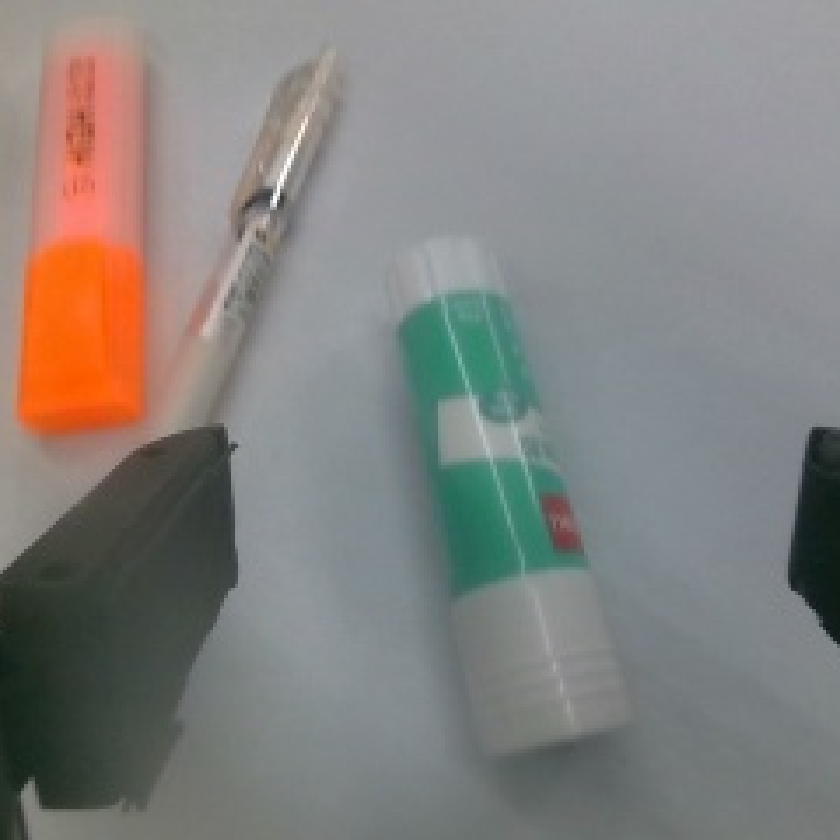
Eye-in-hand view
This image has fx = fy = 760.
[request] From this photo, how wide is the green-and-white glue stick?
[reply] 2.2 cm
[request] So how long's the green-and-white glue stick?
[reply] 9.4 cm
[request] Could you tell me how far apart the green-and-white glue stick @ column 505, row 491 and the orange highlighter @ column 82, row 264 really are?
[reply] 10.5 cm
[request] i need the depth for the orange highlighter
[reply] 16.4 cm
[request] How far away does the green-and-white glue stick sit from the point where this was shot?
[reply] 13.0 cm
